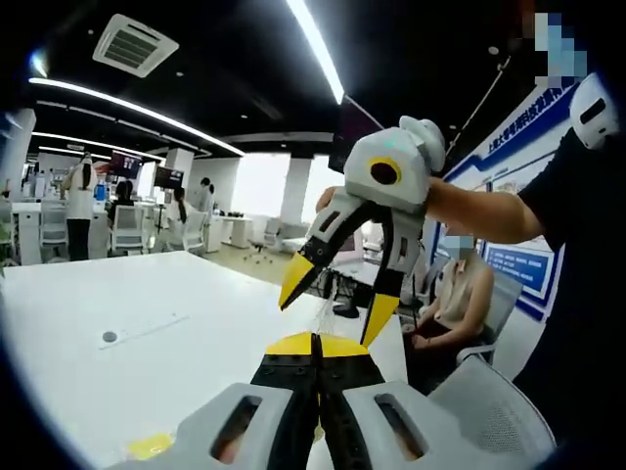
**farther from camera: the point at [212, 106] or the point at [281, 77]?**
The point at [212, 106]

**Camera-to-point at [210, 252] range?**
Approximately 3.90 m

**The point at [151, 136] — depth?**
Approximately 3.82 m

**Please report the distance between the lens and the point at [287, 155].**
Approximately 5.25 m

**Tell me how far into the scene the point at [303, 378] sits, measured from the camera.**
Approximately 0.06 m

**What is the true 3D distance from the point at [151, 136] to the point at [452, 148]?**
Approximately 7.16 m

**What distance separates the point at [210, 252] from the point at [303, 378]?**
Approximately 4.43 m

